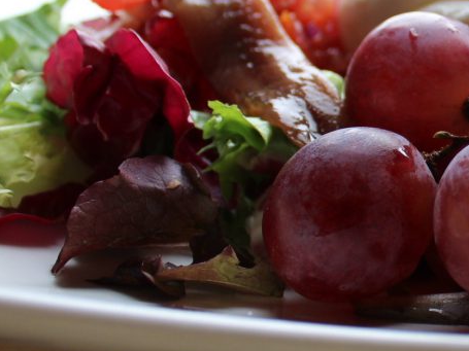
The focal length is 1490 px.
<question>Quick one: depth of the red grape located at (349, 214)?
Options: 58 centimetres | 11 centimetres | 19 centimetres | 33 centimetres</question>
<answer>19 centimetres</answer>
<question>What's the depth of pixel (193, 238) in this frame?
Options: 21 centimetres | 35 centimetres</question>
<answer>21 centimetres</answer>
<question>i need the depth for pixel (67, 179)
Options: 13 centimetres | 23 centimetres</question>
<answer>23 centimetres</answer>
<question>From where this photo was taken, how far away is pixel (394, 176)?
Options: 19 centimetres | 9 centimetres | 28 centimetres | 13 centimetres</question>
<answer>19 centimetres</answer>
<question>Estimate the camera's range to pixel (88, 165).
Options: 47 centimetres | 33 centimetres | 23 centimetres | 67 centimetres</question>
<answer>23 centimetres</answer>
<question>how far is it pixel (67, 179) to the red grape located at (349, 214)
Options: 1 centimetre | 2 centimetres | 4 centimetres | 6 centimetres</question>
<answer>6 centimetres</answer>
